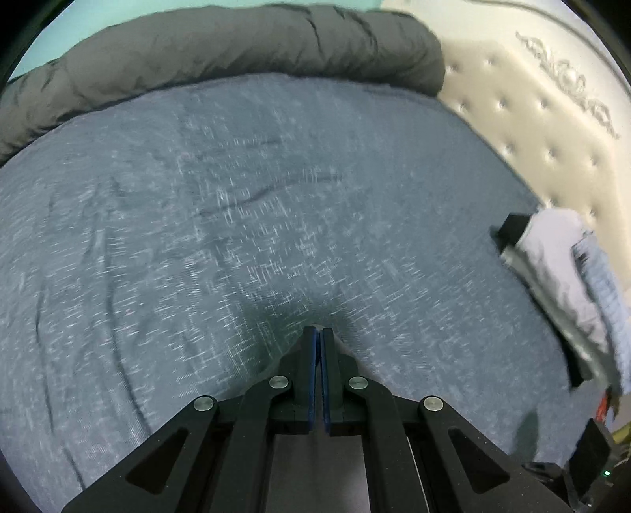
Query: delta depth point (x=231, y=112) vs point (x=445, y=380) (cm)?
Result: 11.0 centimetres.
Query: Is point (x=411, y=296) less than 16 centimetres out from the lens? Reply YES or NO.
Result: NO
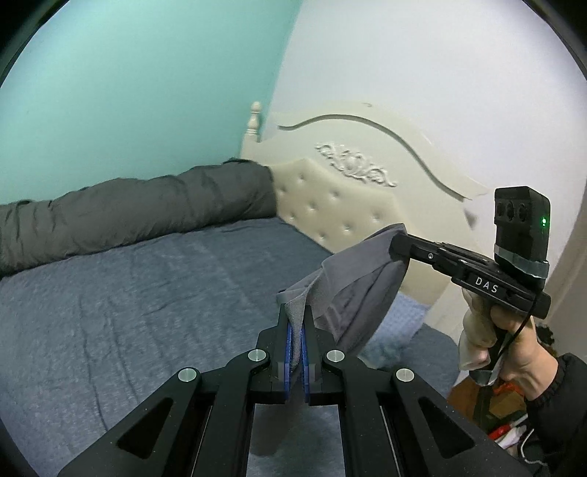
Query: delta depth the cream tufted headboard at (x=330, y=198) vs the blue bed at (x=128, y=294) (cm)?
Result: 35.9 centimetres.
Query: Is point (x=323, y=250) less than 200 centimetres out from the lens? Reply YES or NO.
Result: YES
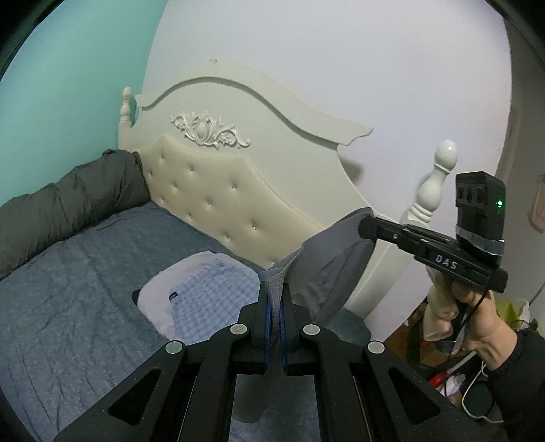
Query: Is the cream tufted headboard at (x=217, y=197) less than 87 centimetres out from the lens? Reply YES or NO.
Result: YES
